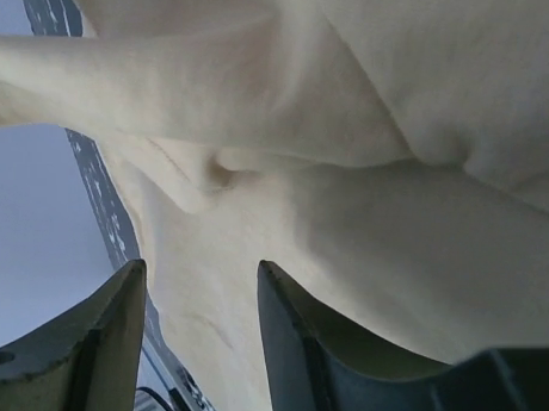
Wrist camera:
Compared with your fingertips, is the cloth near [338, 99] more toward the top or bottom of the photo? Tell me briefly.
The cloth near [338, 99] is closer to the top edge than the fingertips.
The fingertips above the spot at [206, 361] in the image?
Yes.
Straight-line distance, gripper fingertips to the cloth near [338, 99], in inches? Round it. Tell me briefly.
The straight-line distance between the gripper tips and the cloth near [338, 99] is 3 in.
